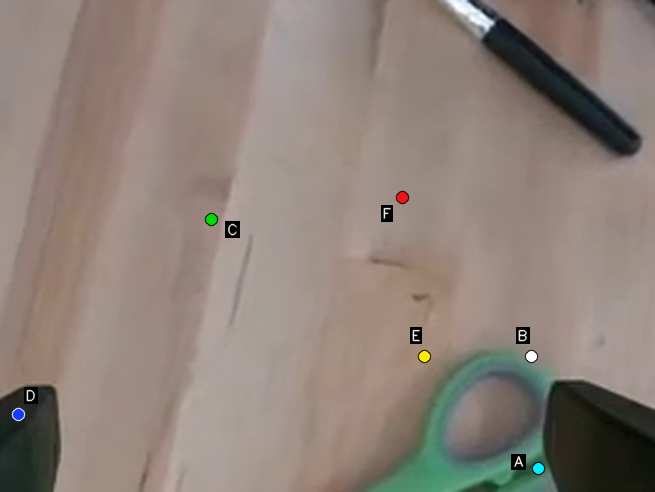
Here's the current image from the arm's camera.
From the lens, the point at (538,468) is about 26.8 cm away.
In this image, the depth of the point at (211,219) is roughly 29.6 cm.
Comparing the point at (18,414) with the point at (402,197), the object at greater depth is the point at (402,197).
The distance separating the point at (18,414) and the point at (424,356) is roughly 20.9 cm.
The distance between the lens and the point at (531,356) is 29.0 cm.
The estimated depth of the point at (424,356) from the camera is 28.7 cm.
